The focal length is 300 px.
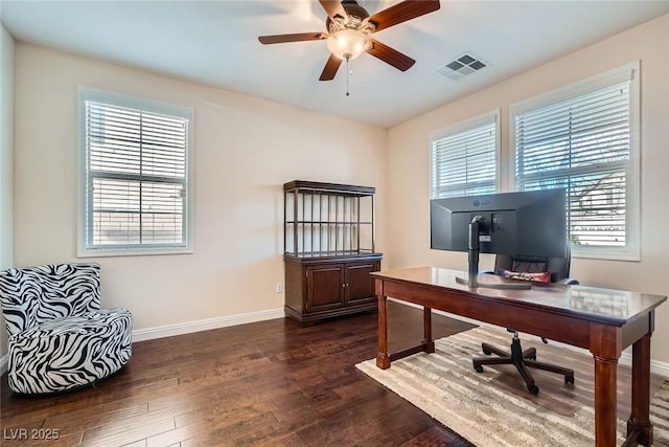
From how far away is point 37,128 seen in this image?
2721 millimetres

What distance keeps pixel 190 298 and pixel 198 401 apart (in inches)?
61.7

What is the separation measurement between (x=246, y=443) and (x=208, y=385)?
75cm

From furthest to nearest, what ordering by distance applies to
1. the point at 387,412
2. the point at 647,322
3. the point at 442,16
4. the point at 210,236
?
the point at 210,236 > the point at 442,16 > the point at 387,412 > the point at 647,322

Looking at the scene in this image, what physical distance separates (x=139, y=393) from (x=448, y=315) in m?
3.38

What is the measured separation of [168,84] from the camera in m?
3.30

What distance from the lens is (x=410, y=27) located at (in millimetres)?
2441

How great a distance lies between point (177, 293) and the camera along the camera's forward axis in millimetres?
3307

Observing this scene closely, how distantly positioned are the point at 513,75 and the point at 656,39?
1075 millimetres

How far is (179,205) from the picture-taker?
3.36 metres

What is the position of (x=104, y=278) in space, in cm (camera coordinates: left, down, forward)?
(227, 54, 296)

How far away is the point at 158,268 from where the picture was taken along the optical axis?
3213 millimetres

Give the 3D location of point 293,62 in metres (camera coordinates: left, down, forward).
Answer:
(0.41, -1.58, 2.96)

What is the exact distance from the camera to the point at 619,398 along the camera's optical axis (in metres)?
2.01

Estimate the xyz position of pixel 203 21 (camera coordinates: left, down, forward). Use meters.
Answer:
(1.05, -1.61, 2.40)

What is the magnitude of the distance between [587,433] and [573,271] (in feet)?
5.39

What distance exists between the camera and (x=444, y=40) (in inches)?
103

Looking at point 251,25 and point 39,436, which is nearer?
point 39,436

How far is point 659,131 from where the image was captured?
2.38 m

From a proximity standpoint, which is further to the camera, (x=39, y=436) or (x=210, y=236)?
(x=210, y=236)

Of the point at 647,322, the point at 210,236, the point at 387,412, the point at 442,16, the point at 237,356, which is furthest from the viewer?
the point at 210,236

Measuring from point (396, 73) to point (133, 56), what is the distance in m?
2.60

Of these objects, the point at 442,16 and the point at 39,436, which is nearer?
the point at 39,436
